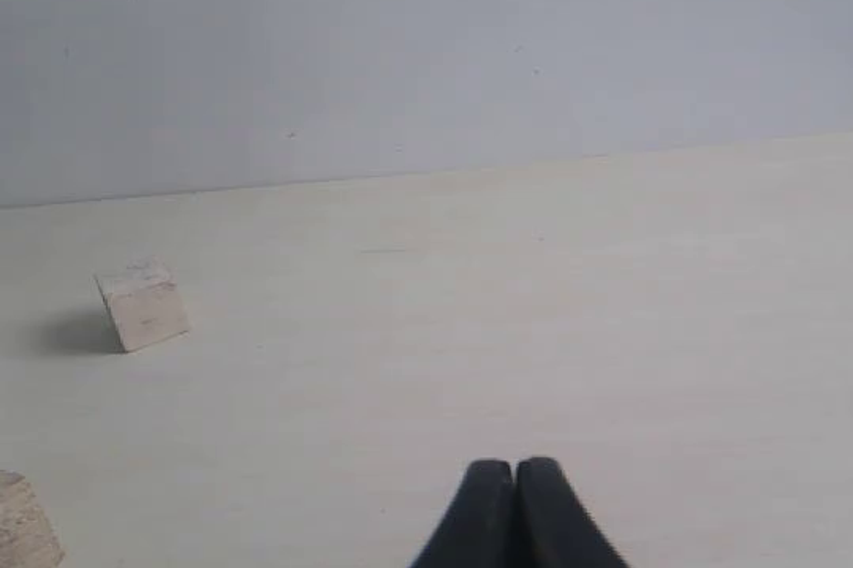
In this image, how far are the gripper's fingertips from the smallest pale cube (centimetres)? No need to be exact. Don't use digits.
Forty-two centimetres.
